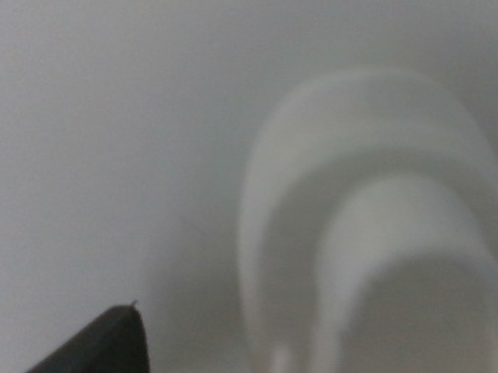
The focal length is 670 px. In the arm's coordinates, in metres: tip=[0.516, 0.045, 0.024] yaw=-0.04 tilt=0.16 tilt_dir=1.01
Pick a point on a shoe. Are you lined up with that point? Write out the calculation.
Shoe: at (382, 282)
Going straight down, the gripper lands at: (357, 337)
Offset right in the picture ≈ 0.005 m
Offset up in the picture ≈ 0.010 m
Picture right, in the arm's axes = (cos(yaw), sin(yaw)) = (cos(-0.04), sin(-0.04)) = (0.999, -0.040)
Picture up, in the arm's axes = (-sin(yaw), cos(yaw)) = (0.040, 0.999)
Move = offset right * picture right + offset up * picture up = 0.005 * (0.999, -0.040) + 0.010 * (0.040, 0.999) = (0.005, 0.010) m
Target = tip + move = (0.516, 0.045) + (0.005, 0.010) = (0.521, 0.055) m
Distance to move = sqrt(0.005^2 + 0.010^2) = 0.011 m
Lined up (within 0.02 m)? 0.011 < 0.02, so yes
